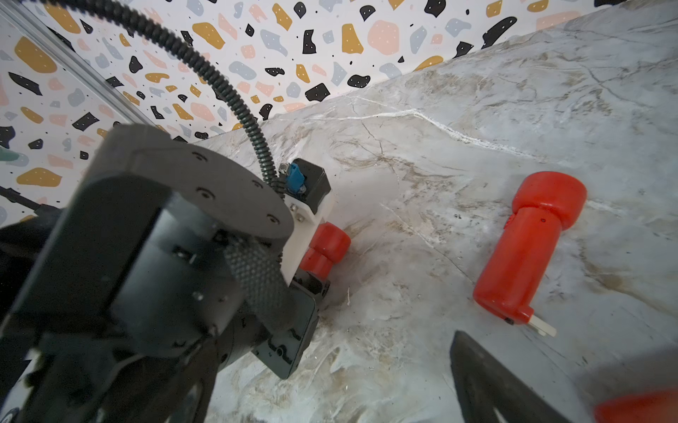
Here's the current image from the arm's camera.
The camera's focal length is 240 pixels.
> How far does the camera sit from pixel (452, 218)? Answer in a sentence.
It's about 0.261 metres away.
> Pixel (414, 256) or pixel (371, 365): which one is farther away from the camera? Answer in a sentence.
That would be pixel (414, 256).
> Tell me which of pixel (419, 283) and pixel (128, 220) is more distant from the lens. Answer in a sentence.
My answer is pixel (419, 283).
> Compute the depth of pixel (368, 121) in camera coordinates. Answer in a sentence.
Its depth is about 0.417 metres.
